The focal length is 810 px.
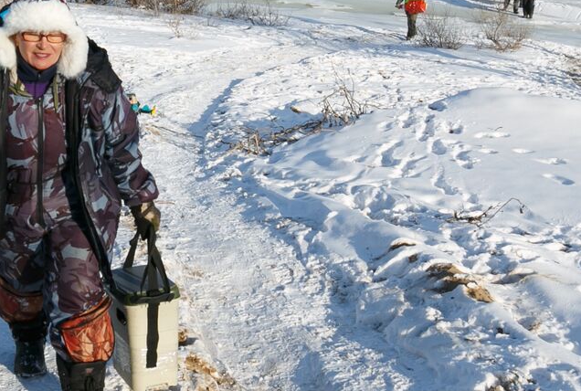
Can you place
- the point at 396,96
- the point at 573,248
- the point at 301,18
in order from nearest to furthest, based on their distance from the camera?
1. the point at 573,248
2. the point at 396,96
3. the point at 301,18

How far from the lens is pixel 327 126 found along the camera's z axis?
895 centimetres

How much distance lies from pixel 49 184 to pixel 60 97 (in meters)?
0.35

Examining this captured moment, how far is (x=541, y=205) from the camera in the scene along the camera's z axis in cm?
646

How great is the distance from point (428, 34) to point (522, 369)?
42.8 feet

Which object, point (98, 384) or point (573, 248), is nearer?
point (98, 384)

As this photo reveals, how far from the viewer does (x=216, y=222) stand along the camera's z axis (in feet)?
20.7

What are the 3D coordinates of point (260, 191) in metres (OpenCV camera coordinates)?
(-0.26, -0.04, 7.02)

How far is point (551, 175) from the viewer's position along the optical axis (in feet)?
23.2

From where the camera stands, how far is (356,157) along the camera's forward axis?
7695 millimetres

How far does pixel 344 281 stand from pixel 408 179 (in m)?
2.10

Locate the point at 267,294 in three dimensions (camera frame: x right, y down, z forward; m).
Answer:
(-0.15, 0.62, 5.09)

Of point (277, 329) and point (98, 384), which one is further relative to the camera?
point (277, 329)

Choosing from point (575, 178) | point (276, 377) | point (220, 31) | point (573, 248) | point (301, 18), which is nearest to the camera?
point (276, 377)

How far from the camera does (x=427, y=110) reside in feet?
29.2

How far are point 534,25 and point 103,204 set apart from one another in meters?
17.9

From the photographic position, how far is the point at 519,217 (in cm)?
627

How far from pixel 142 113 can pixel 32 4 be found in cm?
625

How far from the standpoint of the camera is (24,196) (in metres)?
3.20

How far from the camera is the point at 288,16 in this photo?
1835cm

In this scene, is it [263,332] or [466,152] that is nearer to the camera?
[263,332]

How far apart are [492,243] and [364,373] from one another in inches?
75.0

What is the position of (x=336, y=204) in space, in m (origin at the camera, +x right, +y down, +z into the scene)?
(0.37, 0.07, 6.47)
